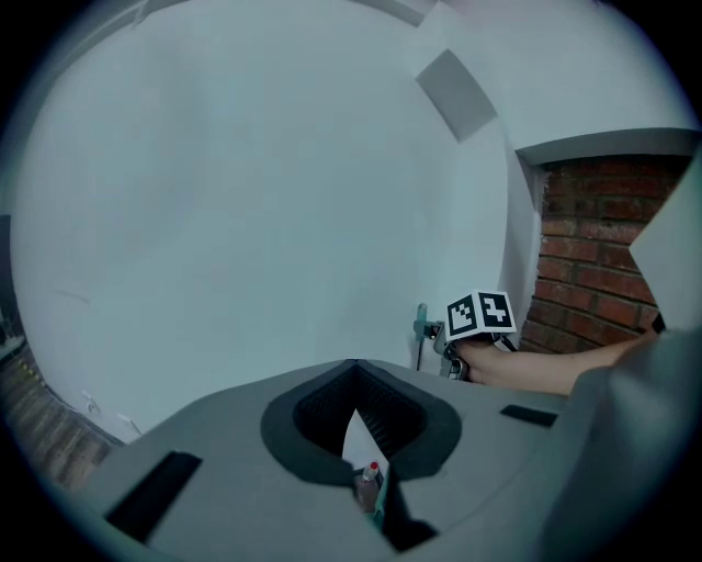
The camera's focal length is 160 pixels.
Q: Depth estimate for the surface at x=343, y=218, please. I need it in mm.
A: Around 313mm.
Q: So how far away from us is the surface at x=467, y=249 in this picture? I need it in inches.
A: That's 13.9in.
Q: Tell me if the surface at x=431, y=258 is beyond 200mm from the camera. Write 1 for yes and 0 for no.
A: 1
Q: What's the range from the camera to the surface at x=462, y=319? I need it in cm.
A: Roughly 21.0cm from the viewpoint.
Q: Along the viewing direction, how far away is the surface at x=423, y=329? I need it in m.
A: The surface at x=423, y=329 sits about 0.314m away.
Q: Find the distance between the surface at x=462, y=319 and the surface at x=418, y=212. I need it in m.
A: Around 0.261m.
